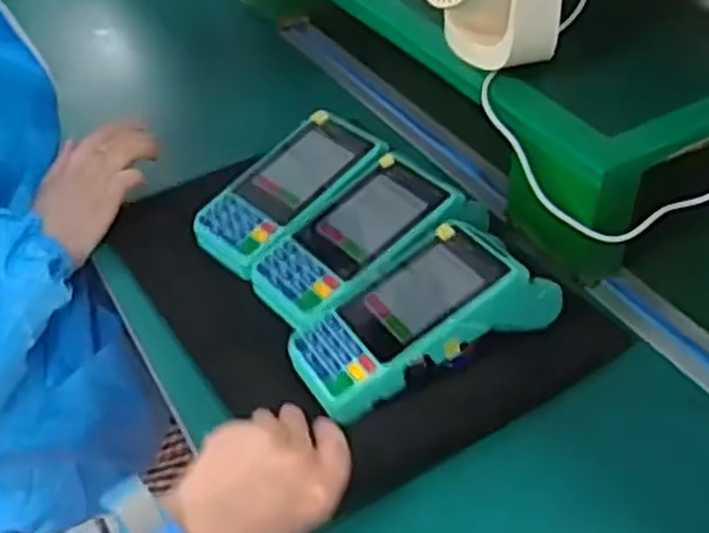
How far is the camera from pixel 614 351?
0.560m

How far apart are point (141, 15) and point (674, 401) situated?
94.1cm

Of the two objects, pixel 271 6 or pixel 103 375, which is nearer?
pixel 103 375

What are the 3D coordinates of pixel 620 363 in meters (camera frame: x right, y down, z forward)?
(0.183, 0.067, 0.557)

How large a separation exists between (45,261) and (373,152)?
261 mm

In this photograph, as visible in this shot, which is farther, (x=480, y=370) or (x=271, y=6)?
(x=271, y=6)

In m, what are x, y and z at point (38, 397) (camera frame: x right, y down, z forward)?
(-0.252, 0.105, 0.656)

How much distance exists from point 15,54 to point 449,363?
411 mm

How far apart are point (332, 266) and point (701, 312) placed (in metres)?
0.346

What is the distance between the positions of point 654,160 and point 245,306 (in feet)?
0.989

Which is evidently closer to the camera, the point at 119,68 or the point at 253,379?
the point at 253,379

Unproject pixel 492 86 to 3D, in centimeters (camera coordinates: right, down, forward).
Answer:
(10.3, -13.4, 60.7)

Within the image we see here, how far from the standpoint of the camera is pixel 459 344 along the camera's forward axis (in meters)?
0.504

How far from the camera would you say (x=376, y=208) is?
582 mm

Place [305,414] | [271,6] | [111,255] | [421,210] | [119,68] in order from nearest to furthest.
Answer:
[305,414] < [421,210] < [111,255] < [271,6] < [119,68]

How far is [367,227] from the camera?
0.574 metres

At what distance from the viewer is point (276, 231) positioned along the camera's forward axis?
1.944 ft

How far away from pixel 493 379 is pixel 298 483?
0.173 metres

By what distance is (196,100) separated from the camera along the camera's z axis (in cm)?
113.1

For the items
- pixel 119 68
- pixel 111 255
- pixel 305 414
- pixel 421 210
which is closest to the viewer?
pixel 305 414

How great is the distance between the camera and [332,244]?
0.574m

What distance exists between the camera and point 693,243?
2.296 feet

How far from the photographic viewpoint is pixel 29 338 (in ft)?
1.976
